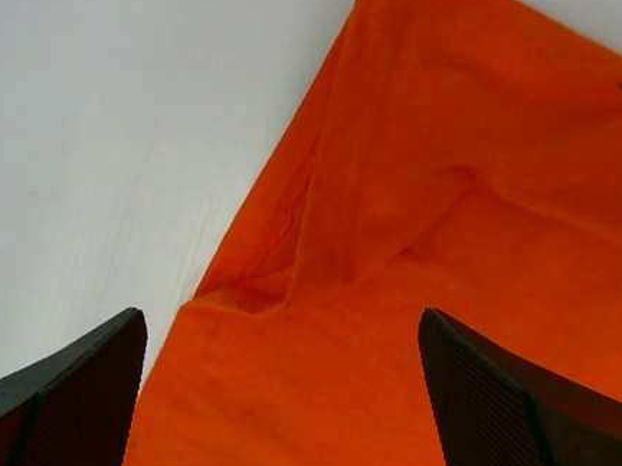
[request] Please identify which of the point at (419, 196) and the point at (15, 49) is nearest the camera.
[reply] The point at (419, 196).
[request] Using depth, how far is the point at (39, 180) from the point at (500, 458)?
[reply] Approx. 0.263m.
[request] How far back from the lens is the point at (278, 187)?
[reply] Approx. 0.249m.
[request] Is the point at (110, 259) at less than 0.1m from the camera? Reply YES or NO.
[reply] NO.
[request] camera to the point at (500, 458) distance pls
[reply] Approx. 0.098m.
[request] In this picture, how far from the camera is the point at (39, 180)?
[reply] Approx. 0.285m.
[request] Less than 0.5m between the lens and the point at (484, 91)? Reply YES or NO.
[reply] YES.
